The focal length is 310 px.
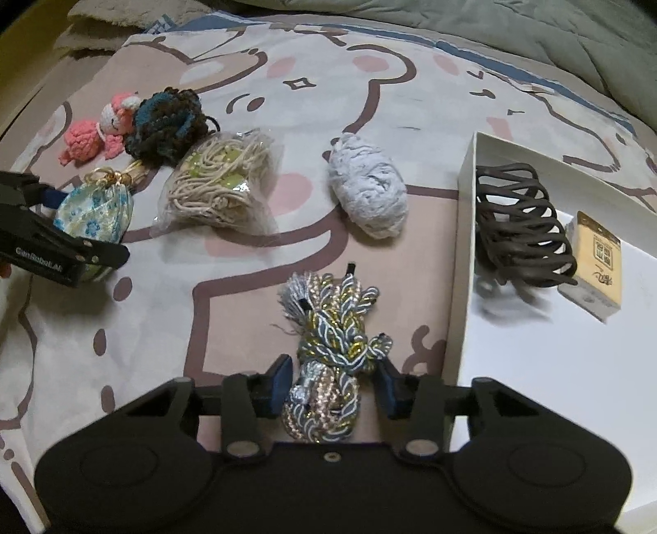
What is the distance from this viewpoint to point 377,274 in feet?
0.63

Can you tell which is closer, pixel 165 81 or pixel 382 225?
pixel 382 225

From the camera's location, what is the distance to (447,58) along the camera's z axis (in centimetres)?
30.4

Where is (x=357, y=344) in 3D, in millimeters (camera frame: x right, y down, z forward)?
(9, 25, 127)

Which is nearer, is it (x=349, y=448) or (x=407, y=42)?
(x=349, y=448)

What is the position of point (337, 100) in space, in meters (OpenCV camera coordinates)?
(0.002, -0.181, 0.261)

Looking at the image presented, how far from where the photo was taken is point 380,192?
176 millimetres

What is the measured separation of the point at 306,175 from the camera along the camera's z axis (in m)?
0.22

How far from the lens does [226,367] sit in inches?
6.49

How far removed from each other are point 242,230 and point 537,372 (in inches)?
8.51

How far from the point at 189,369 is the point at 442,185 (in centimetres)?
22.3

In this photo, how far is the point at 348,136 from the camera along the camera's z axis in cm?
19.7

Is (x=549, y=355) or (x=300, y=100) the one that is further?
(x=300, y=100)

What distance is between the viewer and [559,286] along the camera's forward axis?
0.18 m

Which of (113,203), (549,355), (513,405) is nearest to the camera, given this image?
(513,405)

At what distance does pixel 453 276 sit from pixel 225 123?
0.802ft

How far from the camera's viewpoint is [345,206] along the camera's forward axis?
191 mm

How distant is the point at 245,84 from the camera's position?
0.28 metres

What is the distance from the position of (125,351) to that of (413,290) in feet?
0.64

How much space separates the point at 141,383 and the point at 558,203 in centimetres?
34.5

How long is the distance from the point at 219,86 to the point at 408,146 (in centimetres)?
23.1

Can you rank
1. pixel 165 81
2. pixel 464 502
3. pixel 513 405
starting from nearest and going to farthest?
pixel 464 502
pixel 513 405
pixel 165 81

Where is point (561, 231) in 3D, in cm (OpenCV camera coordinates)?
(14.7, -3.5, 15.7)
